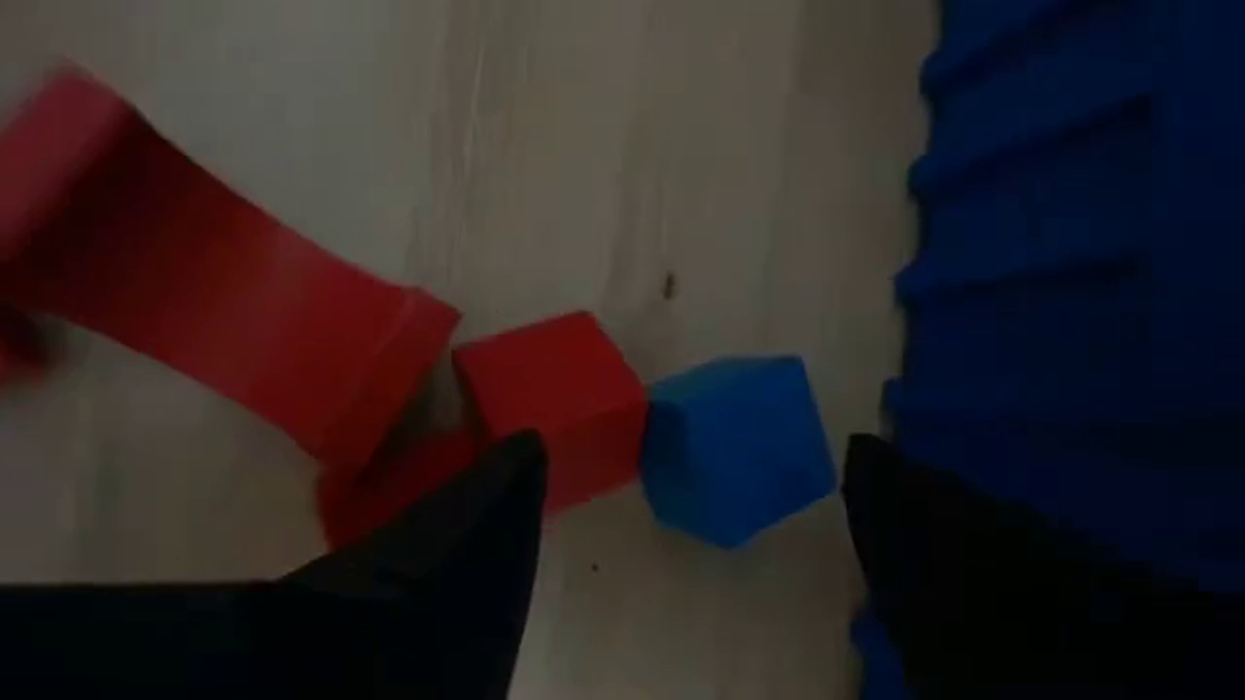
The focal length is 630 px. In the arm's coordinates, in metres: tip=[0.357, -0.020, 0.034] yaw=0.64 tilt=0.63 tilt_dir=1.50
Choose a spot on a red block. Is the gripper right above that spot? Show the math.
Red block: pixel (555, 399)
Going straight down, the gripper lands at: (631, 453)
Offset right in the image: about -0.017 m
Offset up in the image: about 0.010 m
Image right, in the arm's axes = (cos(yaw), sin(yaw)) = (cos(0.64), sin(0.64)) = (0.802, 0.597)
Image up, in the arm's axes = (-sin(yaw), cos(yaw)) = (-0.597, 0.802)
Move = offset right * image right + offset up * image up = -0.017 * (0.802, 0.597) + 0.010 * (-0.597, 0.802) = (-0.020, -0.002) m
Target = tip + move = (0.357, -0.020) + (-0.020, -0.002) = (0.337, -0.022) m
Length of the move = sqrt((-0.020)^2 + (-0.002)^2) = 0.02010 m
Lined up (within 0.02 m)? 0.02010 >= 0.02, so no
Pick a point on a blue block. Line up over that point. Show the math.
Blue block: pixel (740, 448)
Going straight down, the gripper lands at: (631, 453)
Offset right in the image: about 0.017 m
Offset up in the image: about 0.001 m
Image right, in the arm's axes = (cos(yaw), sin(yaw)) = (cos(0.64), sin(0.64)) = (0.802, 0.597)
Image up, in the arm's axes = (-sin(yaw), cos(yaw)) = (-0.597, 0.802)
Move = offset right * image right + offset up * image up = 0.017 * (0.802, 0.597) + 0.001 * (-0.597, 0.802) = (0.013, 0.011) m
Target = tip + move = (0.357, -0.020) + (0.013, 0.011) = (0.370, -0.009) m
Length of the move = sqrt(0.013^2 + 0.011^2) = 0.017 m
Lined up before moving (within 0.02 m)? 0.017 < 0.02, so yes
